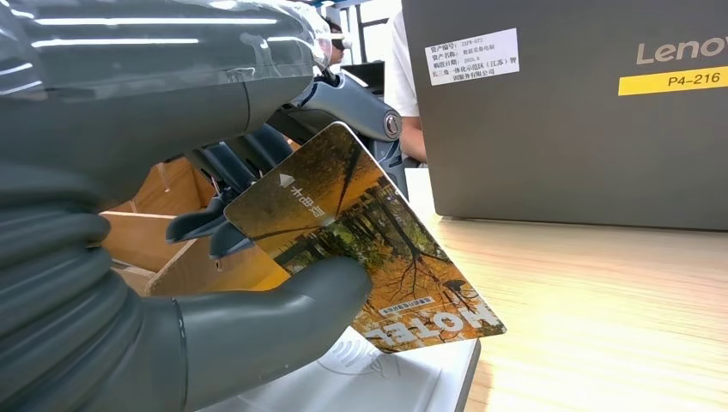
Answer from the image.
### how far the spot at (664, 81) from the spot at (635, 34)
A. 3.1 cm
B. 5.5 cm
A

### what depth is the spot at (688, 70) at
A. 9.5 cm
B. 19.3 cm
B

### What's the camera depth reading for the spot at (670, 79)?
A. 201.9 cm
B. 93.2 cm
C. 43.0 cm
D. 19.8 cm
D

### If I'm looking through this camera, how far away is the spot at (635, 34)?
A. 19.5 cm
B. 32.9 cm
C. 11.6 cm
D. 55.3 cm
A

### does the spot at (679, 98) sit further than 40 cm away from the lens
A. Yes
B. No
B

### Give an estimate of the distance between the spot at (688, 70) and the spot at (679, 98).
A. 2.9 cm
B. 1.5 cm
B

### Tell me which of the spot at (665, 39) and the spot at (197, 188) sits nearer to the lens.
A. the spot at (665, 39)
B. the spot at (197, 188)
A

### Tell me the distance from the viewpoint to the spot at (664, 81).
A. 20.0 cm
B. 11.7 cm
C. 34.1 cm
A

